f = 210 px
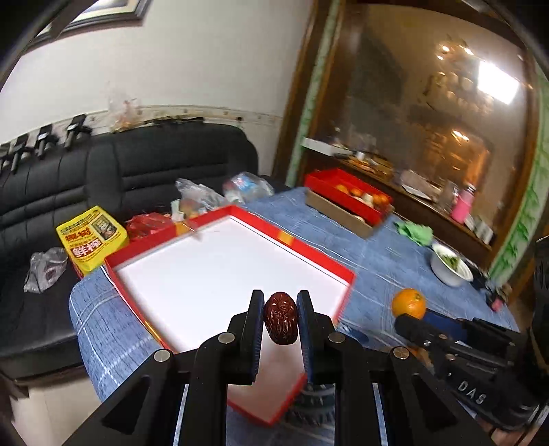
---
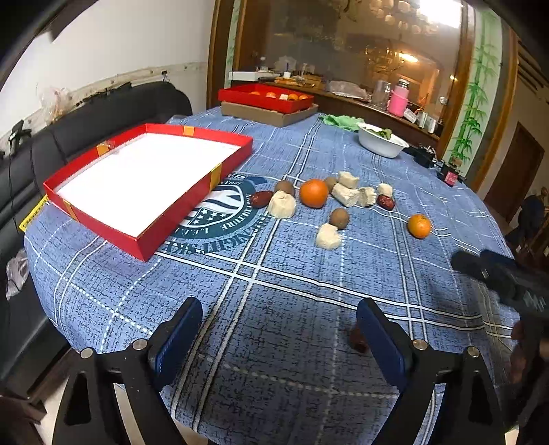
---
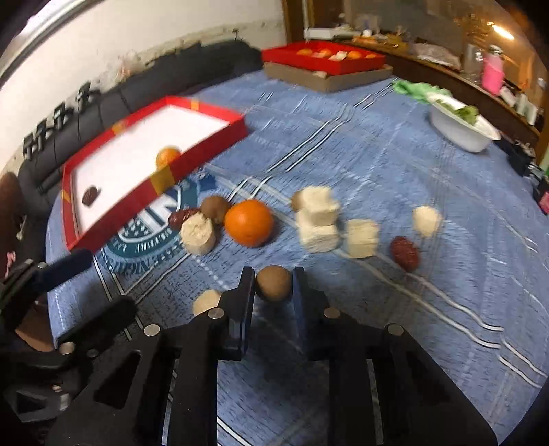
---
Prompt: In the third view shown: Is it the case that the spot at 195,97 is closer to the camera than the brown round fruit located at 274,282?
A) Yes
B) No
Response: B

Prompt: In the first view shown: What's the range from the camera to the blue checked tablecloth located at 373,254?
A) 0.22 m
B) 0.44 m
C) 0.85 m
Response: B

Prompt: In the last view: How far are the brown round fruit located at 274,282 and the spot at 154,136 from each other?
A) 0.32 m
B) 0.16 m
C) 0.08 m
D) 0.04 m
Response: A

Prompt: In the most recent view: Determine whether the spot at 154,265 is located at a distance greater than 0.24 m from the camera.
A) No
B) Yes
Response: A

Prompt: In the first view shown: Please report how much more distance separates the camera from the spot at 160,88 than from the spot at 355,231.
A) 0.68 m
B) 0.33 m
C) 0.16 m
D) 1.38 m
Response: B

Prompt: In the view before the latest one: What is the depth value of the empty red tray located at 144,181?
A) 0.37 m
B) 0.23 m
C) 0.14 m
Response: B

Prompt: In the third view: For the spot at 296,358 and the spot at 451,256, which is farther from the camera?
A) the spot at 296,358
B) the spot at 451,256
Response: B

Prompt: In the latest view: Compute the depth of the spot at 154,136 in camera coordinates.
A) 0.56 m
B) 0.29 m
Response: B

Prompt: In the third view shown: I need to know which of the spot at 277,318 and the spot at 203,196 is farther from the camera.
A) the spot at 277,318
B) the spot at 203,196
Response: B

